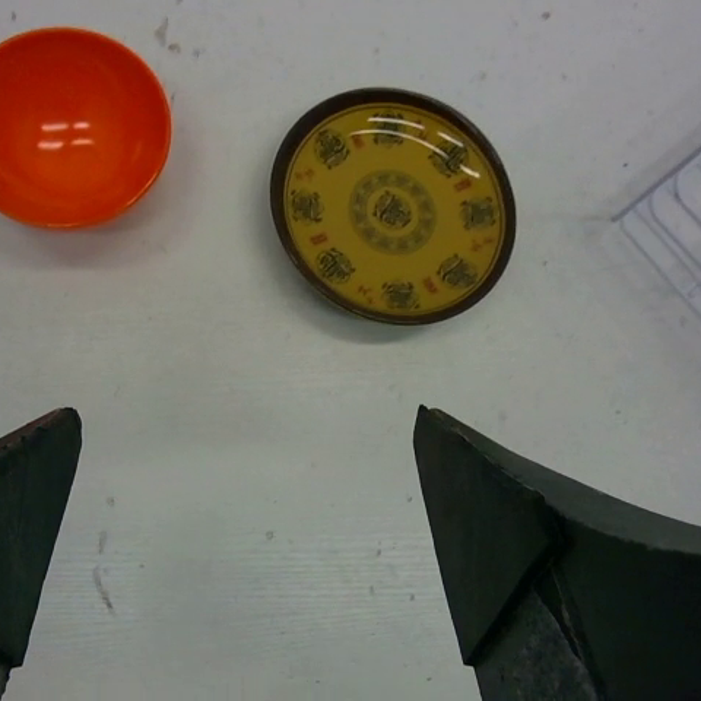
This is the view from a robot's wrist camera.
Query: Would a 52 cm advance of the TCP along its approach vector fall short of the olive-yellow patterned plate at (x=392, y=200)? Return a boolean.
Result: false
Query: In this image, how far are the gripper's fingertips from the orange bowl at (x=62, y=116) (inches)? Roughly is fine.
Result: 10 in
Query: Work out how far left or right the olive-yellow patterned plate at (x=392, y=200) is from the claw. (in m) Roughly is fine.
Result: 0.08 m right
